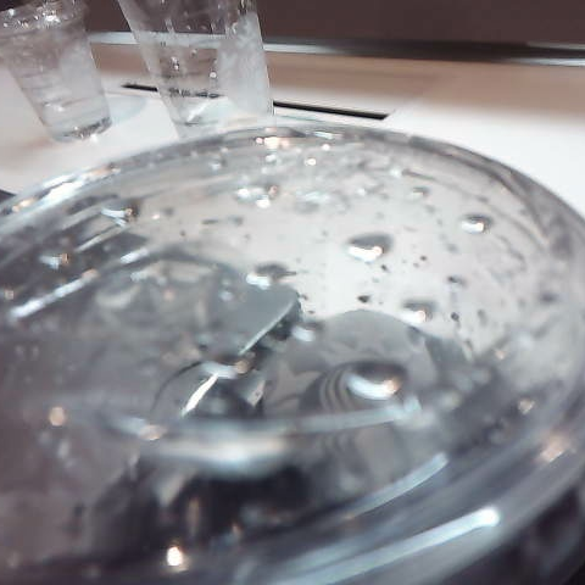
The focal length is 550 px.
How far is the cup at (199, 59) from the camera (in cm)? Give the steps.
Actual size ≈ 7.3 cm
Endpoints: (148, 69), (262, 47)
Apparent size = √((262 - 148)² + (69 - 47)²) = 116 px
Distance = focal length · actual size / apparent size = 550 · 7.3 / 116 = 34.6 cm
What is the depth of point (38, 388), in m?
0.239
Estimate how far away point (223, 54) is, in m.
0.340
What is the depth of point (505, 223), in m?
0.309
